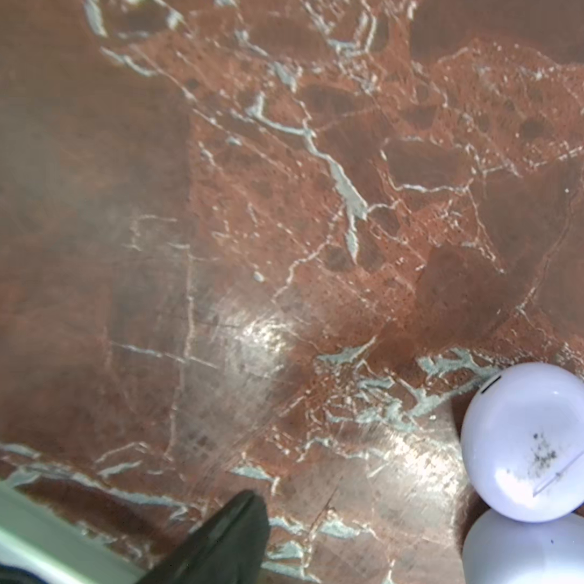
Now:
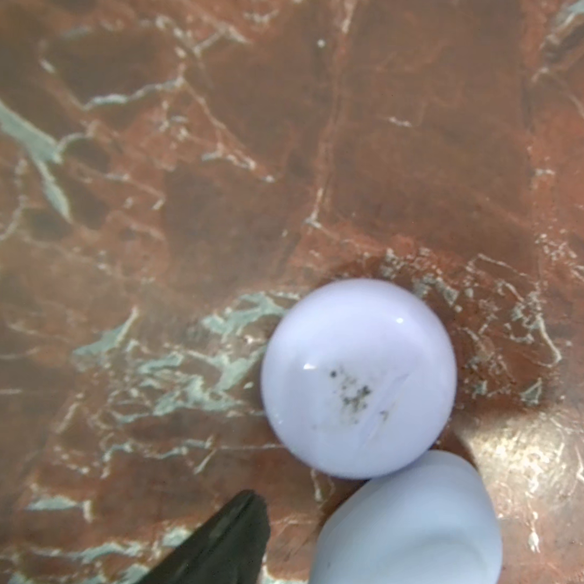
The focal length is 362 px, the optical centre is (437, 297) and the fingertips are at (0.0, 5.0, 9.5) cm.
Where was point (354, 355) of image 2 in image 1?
[553, 426]
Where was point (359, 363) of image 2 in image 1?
[555, 433]
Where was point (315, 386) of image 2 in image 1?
[520, 441]
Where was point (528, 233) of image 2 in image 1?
out of view
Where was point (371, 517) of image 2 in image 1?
[520, 553]
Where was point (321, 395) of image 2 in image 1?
[522, 449]
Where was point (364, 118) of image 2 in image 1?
[579, 247]
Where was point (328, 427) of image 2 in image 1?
[518, 474]
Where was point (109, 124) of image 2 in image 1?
[408, 204]
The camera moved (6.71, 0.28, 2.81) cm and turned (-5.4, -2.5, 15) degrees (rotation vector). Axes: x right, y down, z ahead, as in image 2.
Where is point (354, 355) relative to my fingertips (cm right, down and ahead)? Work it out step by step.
Match in image 1: (553, 426)
Lens distortion: small
With the camera's turn undone = (553, 426) rotated by (5.4, 2.5, -15) degrees = (592, 355)
Shift in x = 592 − 354 = 238 px
Pixels from centre = 592 − 437 = 155 px
Depth = (focal length × move right − pixels from centre × move ahead) ÷ shift = (362 × 6.71 − 155 × 2.81) ÷ 238 = (2429.02 − 435.55) ÷ 238 = 1993.47 ÷ 238 = 8.4 cm
Right of the camera = (x − centre x) × depth ÷ focal length = (354 − 437) × 8.4 ÷ 362 = -1.9 cm
Down from the camera = (y − centre y) × depth ÷ focal length = (355 − 297) × 8.4 ÷ 362 = 1.3 cm
From the fingertips = (right, down, depth) − fingertips = (-1.9, 1.3, 8.4) − (0.0, 5.0, 9.5) = (-1.9, -3.7, -1.1) cm
Is that point where the fingertips would close? no
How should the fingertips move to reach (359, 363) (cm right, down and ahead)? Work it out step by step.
Match in image 1: (555, 433)
Lens distortion: small
With the camera's turn undone = (555, 433) rotated by (5.4, 2.5, -15) degrees = (596, 361)
Shift in x = 596 − 359 = 237 px
Pixels from centre = 596 − 437 = 159 px
Depth = (focal length × move right − pixels from centre × move ahead) ÷ shift = (362 × 6.71 − 159 × 2.81) ÷ 237 = (2429.02 − 446.79) ÷ 237 = 1982.23 ÷ 237 = 8.4 cm
Right of the camera = (x − centre x) × depth ÷ focal length = (359 − 437) × 8.4 ÷ 362 = -1.8 cm
Down from the camera = (y − centre y) × depth ÷ focal length = (363 − 297) × 8.4 ÷ 362 = 1.5 cm
From the fingertips = (right, down, depth) − fingertips = (-1.8, 1.5, 8.4) − (0.0, 5.0, 9.5) = (-1.8, -3.5, -1.1) cm
Is that point where the fingertips would close? no
